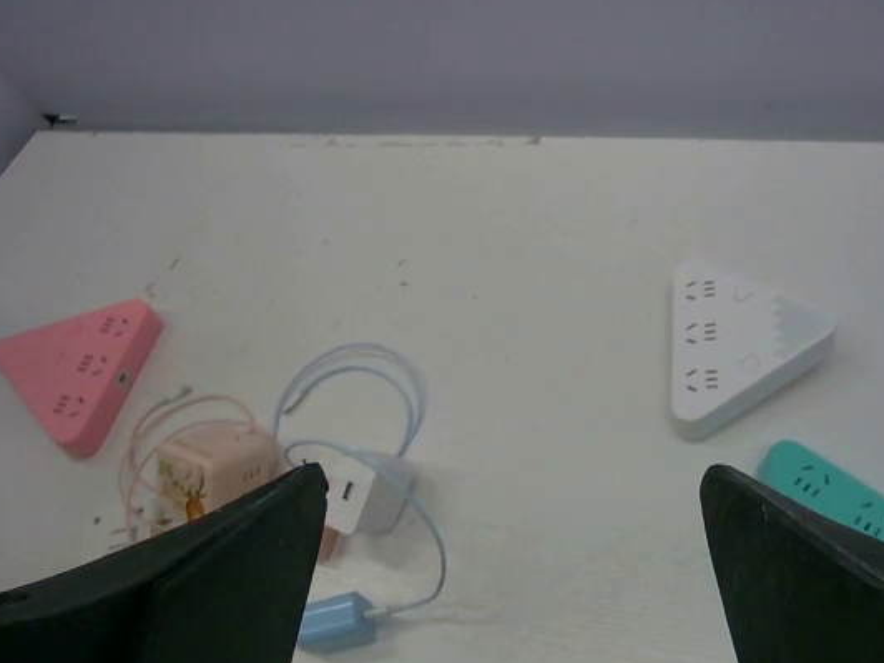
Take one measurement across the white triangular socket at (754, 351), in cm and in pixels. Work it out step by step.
True size ≈ 11.5 cm
Edges: (668, 351), (829, 351)
Apparent size = 829 - 668 = 161 px
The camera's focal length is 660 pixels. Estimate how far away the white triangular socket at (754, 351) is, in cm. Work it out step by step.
Depth = focal length · true size / apparent size = 660 · 11.5 / 161 = 47.1 cm
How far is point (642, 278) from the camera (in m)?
0.57
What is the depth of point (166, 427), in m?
0.56
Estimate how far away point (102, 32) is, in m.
0.72
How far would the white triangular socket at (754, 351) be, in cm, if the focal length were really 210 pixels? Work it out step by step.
Depth = focal length · true size / apparent size = 210 · 11.5 / 161 = 15.0 cm
